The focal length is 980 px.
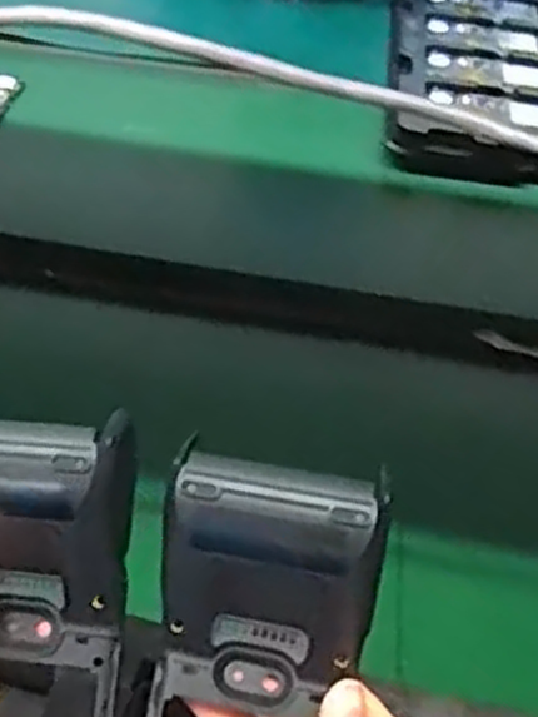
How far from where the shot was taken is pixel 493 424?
2.589ft

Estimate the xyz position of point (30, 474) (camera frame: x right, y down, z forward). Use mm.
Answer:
(-80, 39, 322)

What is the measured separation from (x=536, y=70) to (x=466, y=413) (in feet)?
1.34

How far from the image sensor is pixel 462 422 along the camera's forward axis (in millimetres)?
794

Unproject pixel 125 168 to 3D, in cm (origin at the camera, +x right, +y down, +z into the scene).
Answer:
(-15.5, -20.4, 104.5)

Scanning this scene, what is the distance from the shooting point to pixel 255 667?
0.36m

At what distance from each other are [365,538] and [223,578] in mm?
55

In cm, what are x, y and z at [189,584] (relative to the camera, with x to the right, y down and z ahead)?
(-2.9, 8.0, 34.9)

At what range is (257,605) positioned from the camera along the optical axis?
34.9 cm

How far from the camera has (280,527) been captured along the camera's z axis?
12.88 inches

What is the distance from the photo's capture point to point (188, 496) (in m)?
0.33

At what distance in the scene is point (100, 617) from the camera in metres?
0.35

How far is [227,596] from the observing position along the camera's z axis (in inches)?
13.75

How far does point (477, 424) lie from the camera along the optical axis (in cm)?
79.1
